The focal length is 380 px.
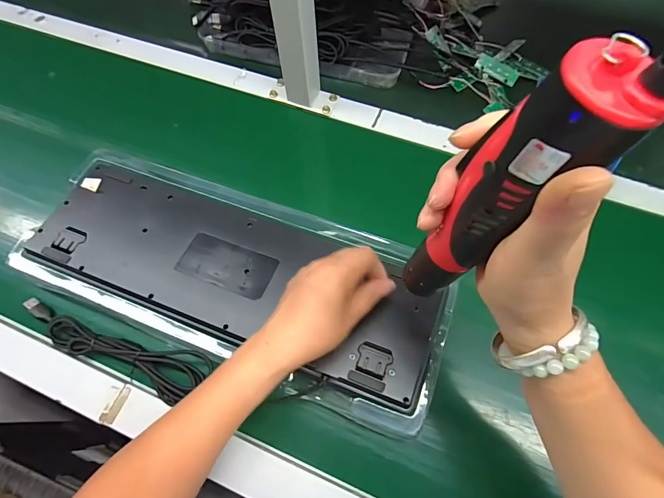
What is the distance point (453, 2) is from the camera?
2.015 feet

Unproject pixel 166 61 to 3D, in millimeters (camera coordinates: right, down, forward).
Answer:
(-261, -294, 602)

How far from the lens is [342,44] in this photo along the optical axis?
0.55 metres

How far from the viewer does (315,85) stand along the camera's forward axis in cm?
53.1

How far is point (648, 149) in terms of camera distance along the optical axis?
471 mm

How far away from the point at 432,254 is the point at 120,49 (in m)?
0.64

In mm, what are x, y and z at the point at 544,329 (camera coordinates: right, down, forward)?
(111, 42, 197)

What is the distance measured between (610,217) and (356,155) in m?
0.39

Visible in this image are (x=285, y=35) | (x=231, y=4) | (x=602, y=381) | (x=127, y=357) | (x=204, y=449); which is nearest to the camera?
(x=602, y=381)

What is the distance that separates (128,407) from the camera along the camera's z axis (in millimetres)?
380

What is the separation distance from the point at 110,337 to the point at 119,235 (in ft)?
0.36

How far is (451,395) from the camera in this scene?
1.541ft

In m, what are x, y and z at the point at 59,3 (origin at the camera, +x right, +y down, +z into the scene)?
(-0.742, -0.666, 1.045)

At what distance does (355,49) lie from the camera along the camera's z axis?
574mm

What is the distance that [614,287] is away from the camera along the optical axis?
0.50 m

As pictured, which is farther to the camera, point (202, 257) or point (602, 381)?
point (202, 257)

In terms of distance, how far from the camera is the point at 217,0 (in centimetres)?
59.1

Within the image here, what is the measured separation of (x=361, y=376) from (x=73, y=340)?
30.6cm

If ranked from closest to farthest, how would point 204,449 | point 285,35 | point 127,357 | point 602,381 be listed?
point 602,381 → point 204,449 → point 127,357 → point 285,35

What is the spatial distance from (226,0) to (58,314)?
50.2cm

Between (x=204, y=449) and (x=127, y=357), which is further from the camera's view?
(x=127, y=357)

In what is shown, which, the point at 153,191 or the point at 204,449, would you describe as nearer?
the point at 204,449

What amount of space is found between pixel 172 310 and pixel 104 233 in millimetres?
129
